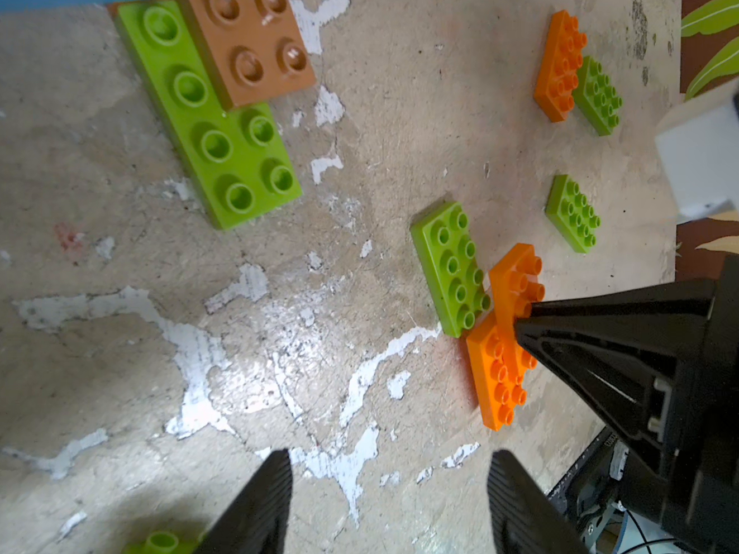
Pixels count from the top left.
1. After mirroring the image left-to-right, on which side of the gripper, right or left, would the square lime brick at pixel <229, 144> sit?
Right
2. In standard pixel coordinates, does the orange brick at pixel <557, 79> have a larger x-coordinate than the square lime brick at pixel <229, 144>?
Yes
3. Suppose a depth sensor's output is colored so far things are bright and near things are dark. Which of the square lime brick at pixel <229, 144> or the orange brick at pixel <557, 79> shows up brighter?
The orange brick
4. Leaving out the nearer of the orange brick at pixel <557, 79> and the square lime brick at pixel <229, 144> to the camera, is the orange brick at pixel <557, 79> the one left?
Yes
